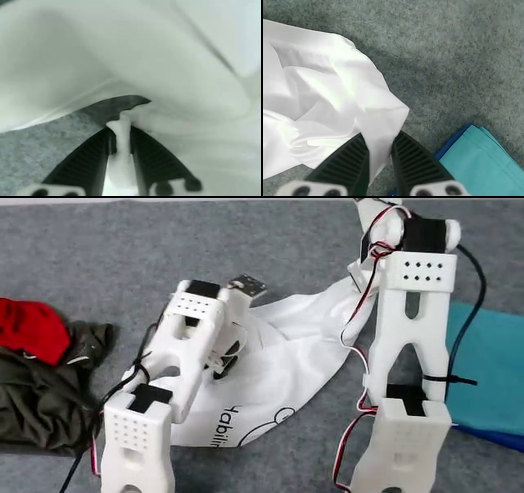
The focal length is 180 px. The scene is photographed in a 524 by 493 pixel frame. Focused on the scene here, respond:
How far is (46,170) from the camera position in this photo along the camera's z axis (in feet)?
0.462

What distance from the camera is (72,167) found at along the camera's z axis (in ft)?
0.363

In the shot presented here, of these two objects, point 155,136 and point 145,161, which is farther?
point 155,136

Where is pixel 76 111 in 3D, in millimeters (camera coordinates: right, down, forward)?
(-34, 8, 117)

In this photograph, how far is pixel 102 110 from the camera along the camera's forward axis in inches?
4.65

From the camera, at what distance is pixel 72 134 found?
4.91 inches

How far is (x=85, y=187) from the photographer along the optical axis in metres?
0.099

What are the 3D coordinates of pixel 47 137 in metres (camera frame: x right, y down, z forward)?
(-0.056, 0.027, 0.125)

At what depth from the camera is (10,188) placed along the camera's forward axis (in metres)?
0.148

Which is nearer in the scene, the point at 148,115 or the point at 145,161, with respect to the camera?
the point at 145,161

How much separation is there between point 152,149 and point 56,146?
0.067 metres

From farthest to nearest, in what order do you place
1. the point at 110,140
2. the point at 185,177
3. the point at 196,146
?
the point at 196,146
the point at 110,140
the point at 185,177

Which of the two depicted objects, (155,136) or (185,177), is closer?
(185,177)

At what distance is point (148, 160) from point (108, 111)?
4.1 cm

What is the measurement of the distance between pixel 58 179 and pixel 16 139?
0.047 m

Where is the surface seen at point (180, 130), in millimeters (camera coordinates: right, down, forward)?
(45, 28, 165)

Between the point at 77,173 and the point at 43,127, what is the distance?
38mm

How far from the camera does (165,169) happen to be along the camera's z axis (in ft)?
0.361

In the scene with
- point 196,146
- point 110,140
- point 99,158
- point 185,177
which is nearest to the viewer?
point 185,177

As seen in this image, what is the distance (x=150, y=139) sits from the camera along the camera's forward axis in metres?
0.142

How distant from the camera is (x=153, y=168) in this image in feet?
0.368

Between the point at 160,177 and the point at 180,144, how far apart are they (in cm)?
7.0
